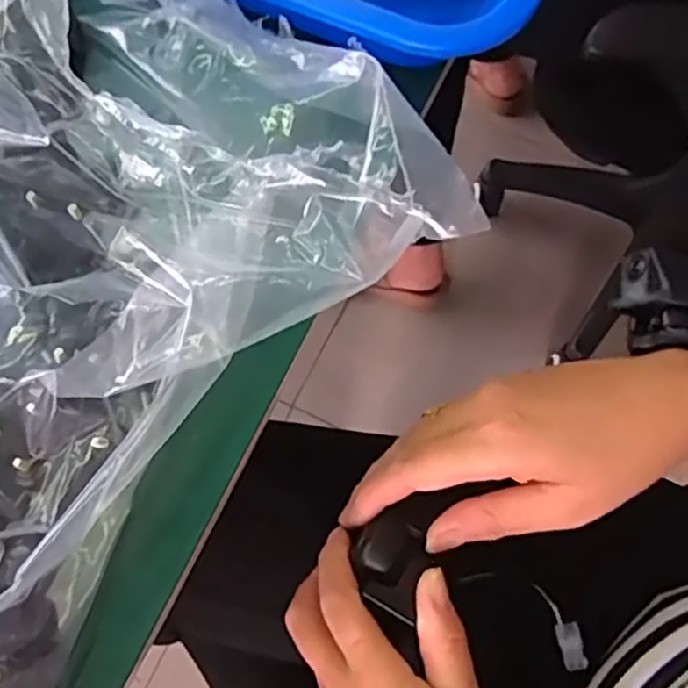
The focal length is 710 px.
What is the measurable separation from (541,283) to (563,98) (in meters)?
0.444

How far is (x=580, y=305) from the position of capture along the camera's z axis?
117.6 centimetres

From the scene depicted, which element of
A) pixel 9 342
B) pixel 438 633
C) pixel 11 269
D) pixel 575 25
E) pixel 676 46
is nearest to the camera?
pixel 9 342

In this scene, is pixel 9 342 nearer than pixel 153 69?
Yes

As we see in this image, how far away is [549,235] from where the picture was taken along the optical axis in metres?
1.197

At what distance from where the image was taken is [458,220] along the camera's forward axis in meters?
0.292

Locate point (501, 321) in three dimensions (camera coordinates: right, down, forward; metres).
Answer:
(0.241, -0.028, 1.154)

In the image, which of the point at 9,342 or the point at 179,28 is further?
the point at 179,28

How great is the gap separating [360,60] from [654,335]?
0.609 feet

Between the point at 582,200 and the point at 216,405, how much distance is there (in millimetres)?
976

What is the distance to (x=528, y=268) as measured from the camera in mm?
1180

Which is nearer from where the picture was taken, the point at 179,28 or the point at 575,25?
the point at 179,28

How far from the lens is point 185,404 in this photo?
27.4cm

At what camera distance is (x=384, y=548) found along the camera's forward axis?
12.83 inches

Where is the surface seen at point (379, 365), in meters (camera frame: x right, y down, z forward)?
(0.049, 0.040, 1.104)

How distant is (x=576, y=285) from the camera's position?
1.186m

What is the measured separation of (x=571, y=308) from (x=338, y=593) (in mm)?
946

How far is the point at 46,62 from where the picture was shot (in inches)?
10.81

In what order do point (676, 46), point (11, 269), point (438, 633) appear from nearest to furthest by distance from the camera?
point (11, 269) → point (438, 633) → point (676, 46)

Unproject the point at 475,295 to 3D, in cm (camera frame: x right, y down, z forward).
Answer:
(20.1, -7.0, 116.0)

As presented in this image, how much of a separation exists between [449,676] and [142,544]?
142 mm

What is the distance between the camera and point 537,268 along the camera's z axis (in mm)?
1183

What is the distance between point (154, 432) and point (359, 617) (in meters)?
0.125
